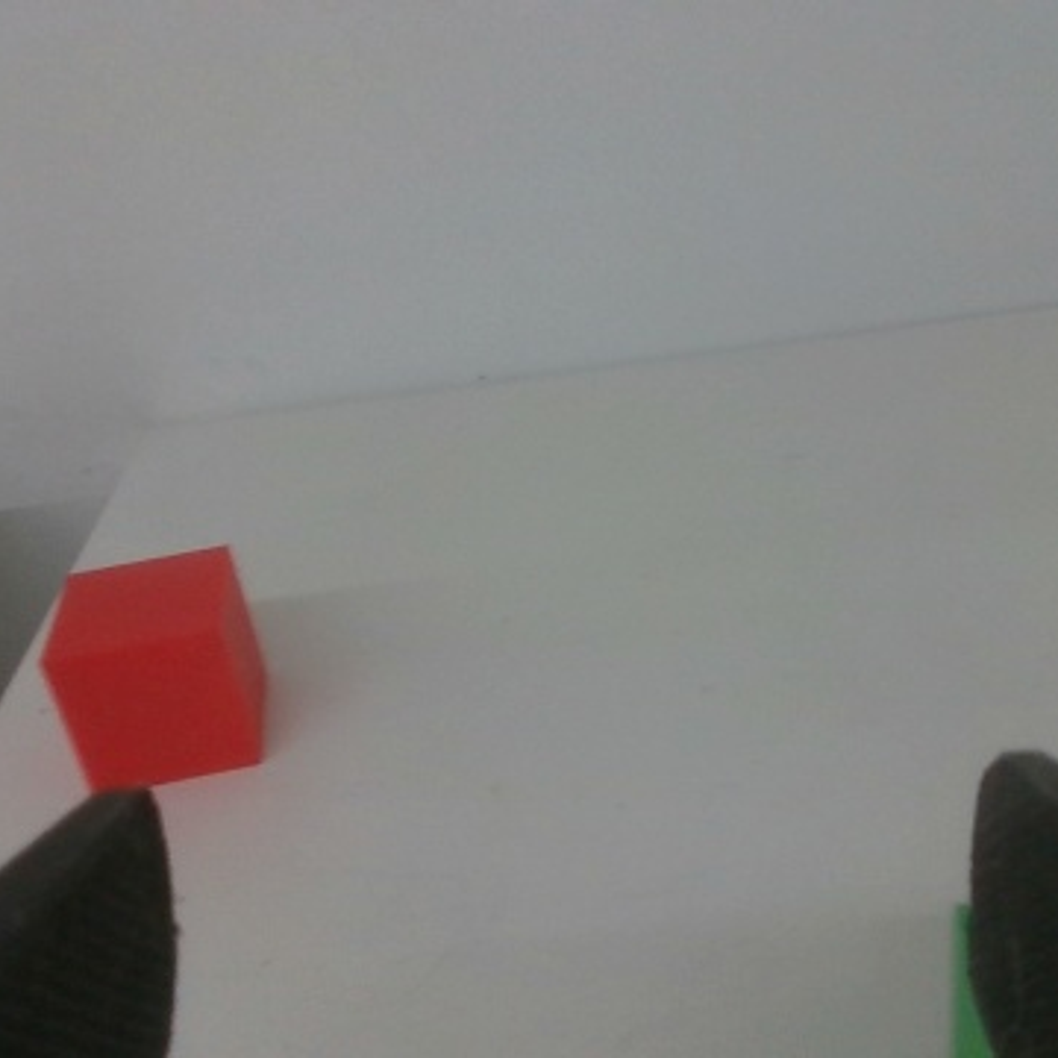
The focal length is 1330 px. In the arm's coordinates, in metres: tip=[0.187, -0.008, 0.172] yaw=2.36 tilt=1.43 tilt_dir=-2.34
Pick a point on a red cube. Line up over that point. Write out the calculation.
Red cube: pixel (160, 668)
Spot straight below the gripper: below the picture
Error right in the picture ≈ -0.133 m
Error up in the picture ≈ 0.240 m
Picture right, in the arm's axes = (cos(yaw), sin(yaw)) = (cos(2.36), sin(2.36)) = (-0.710, 0.704)
Picture up, in the arm's axes = (-sin(yaw), cos(yaw)) = (-0.704, -0.710)
Move = error right * picture right + error up * picture up = -0.133 * (-0.710, 0.704) + 0.240 * (-0.704, -0.710) = (-0.075, -0.264) m
Target = tip + move = (0.187, -0.008) + (-0.075, -0.264) = (0.112, -0.272) m
Distance to move = sqrt((-0.075)^2 + (-0.264)^2) = 0.274 m
Lined up to begin with (within 0.02 m)? 0.274 >= 0.02, so no
